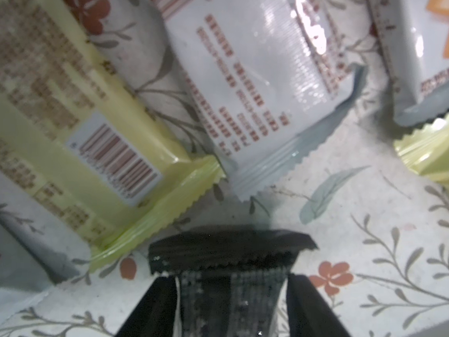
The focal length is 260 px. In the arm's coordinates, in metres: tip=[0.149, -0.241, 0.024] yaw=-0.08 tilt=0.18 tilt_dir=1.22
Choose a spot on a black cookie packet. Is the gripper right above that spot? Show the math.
Black cookie packet: at (230, 311)
Spot straight below the gripper: (227, 289)
Offset right in the picture ≈ 0.001 m
Offset up in the picture ≈ -0.001 m
Picture right, in the arm's axes = (cos(yaw), sin(yaw)) = (cos(-0.08), sin(-0.08)) = (0.997, -0.080)
Picture up, in the arm's axes = (-sin(yaw), cos(yaw)) = (0.080, 0.997)
Move = offset right · picture right + offset up · picture up = 0.001 · (0.997, -0.080) + (-0.001) · (0.080, 0.997) = (0.001, -0.001) m
New position = tip + move = (0.149, -0.241) + (0.001, -0.001) = (0.150, -0.242) m
Distance to move = √(0.001² + (-0.001)²) = 0.001 m
Lined up (within 0.02 m)? 0.001 < 0.02, so yes
